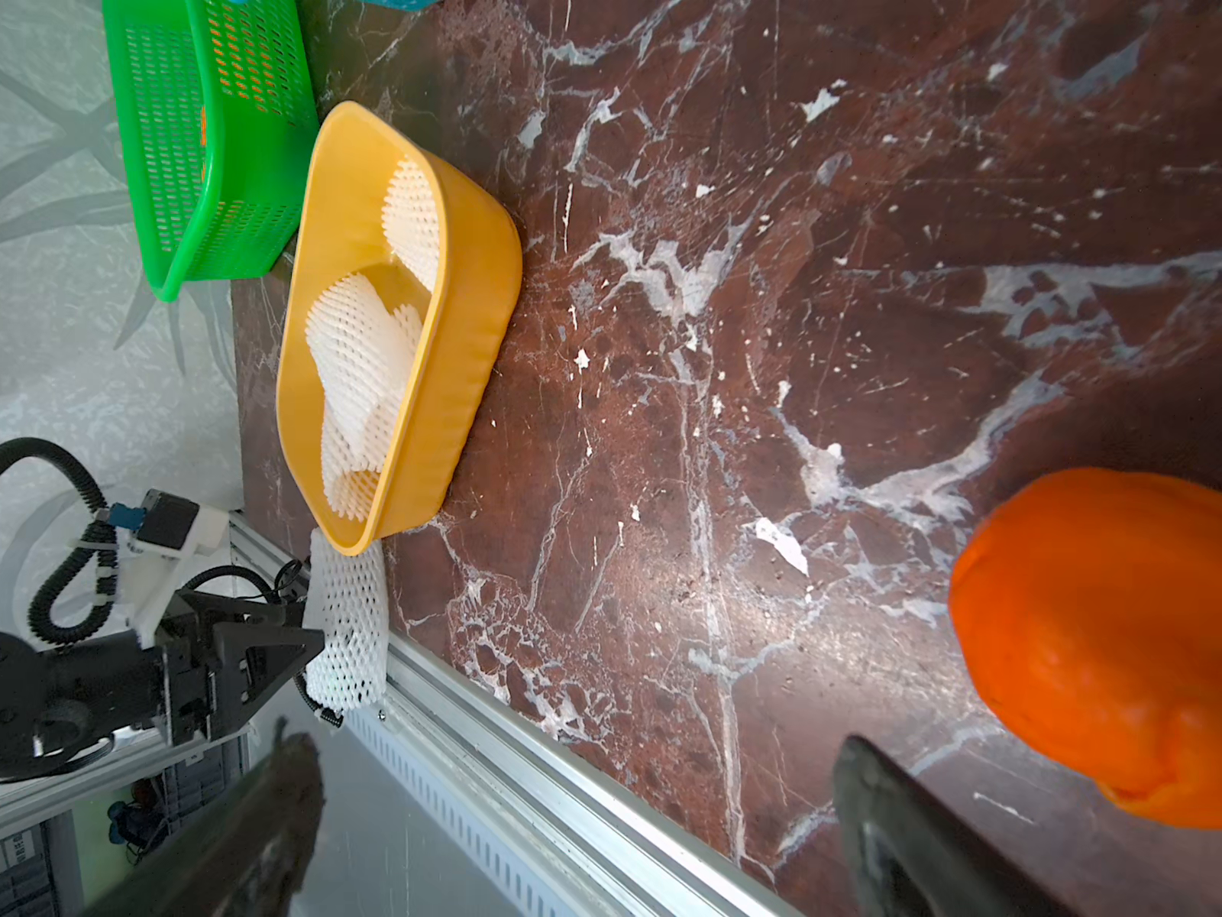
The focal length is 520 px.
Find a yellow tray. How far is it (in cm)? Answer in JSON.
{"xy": [361, 147], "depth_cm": 30.7}
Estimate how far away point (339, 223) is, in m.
0.345
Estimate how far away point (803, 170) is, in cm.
19.8
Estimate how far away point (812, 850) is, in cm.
22.0
